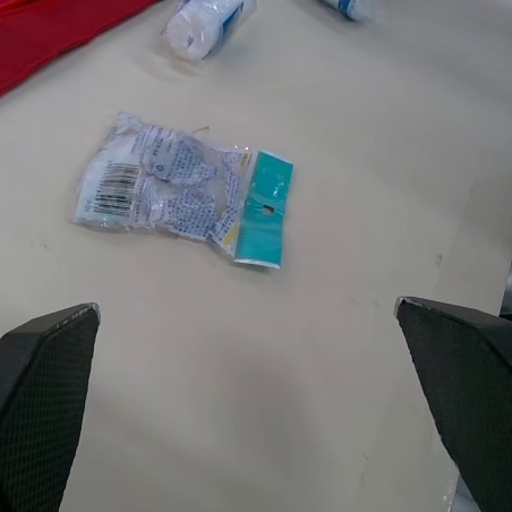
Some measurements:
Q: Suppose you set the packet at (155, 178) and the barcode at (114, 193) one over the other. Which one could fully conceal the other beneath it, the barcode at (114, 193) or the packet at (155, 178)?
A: the packet
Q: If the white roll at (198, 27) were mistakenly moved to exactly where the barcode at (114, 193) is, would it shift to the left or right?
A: left
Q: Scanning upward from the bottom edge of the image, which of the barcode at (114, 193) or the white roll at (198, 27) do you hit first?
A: the barcode
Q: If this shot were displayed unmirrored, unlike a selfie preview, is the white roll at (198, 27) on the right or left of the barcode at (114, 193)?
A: right
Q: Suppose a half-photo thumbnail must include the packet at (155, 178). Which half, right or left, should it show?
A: left
